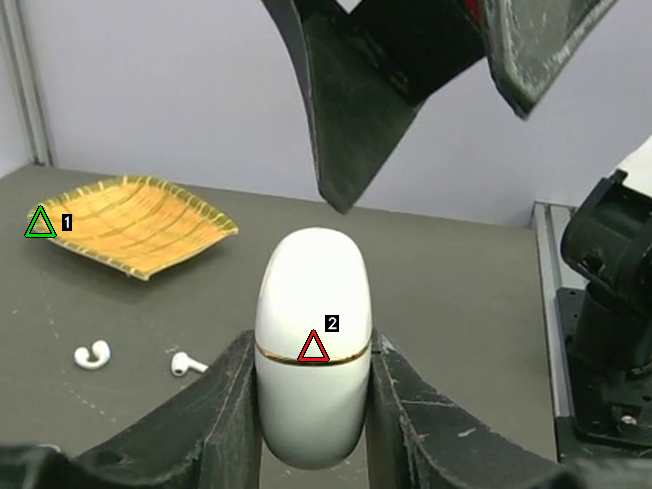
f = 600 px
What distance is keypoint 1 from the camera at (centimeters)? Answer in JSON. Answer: {"value_cm": 63.9}
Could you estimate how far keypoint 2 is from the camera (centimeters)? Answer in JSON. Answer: {"value_cm": 10.5}
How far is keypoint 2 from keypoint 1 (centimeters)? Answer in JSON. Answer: {"value_cm": 61.7}
